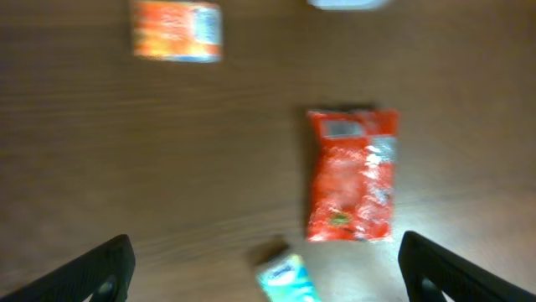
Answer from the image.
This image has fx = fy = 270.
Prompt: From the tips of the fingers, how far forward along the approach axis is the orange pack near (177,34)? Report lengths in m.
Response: I'd say 0.224 m.

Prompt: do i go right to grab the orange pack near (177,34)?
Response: No

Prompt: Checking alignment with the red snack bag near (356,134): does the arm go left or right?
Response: Right, I think.

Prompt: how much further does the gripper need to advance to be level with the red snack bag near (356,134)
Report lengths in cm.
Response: That'd be 21.3 cm.

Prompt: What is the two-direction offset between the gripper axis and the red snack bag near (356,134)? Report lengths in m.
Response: Move 0.099 m right and 0.046 m down.

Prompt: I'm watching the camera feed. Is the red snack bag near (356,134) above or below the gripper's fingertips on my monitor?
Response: The red snack bag near (356,134) appears above the gripper's fingertips in the image.

